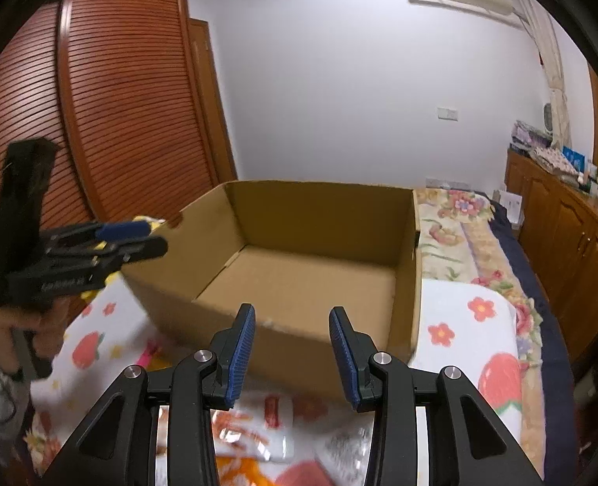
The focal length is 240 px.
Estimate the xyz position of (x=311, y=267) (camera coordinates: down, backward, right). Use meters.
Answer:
(0.037, -0.367, 0.019)

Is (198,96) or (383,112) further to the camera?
(383,112)

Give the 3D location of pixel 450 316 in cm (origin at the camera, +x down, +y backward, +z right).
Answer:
(9.1, -25.2, 19.2)

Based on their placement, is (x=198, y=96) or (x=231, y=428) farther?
(x=198, y=96)

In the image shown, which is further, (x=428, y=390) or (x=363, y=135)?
(x=363, y=135)

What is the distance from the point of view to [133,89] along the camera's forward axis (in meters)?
0.660

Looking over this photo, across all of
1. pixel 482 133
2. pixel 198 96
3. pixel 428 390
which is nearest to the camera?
pixel 428 390

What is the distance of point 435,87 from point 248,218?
1876 mm

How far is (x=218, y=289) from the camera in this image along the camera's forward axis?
34.9 cm

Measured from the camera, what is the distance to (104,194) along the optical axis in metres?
0.648

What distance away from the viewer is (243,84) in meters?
1.816

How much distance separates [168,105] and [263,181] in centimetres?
92.0

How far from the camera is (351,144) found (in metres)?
1.869

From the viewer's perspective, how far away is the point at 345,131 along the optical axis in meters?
1.826

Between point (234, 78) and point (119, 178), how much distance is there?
1.682 m

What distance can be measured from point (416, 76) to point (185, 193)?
5.922ft

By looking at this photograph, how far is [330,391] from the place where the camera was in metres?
0.173

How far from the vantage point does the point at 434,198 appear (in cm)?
107.1

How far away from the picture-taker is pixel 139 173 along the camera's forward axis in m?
0.795

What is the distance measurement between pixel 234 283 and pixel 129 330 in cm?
19.0

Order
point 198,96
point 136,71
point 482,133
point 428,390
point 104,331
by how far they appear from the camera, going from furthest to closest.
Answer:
point 482,133 > point 198,96 > point 136,71 > point 104,331 > point 428,390

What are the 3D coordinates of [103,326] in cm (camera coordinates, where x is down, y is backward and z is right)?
(14.0, -29.0, -33.1)

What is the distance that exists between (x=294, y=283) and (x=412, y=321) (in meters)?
0.228
